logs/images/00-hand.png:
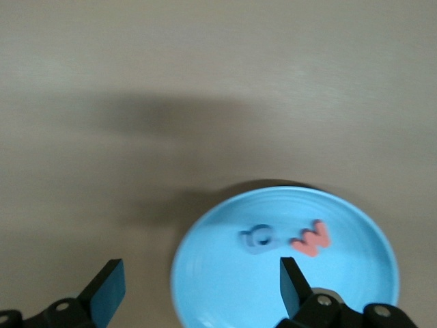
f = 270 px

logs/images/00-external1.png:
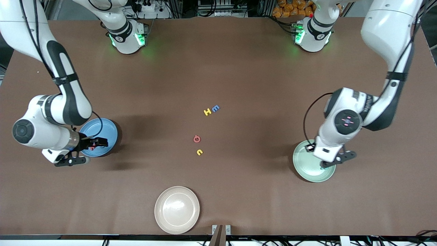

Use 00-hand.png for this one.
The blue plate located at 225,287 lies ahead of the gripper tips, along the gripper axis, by 8.7 centimetres.
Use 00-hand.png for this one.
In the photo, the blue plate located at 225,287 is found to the right of the gripper.
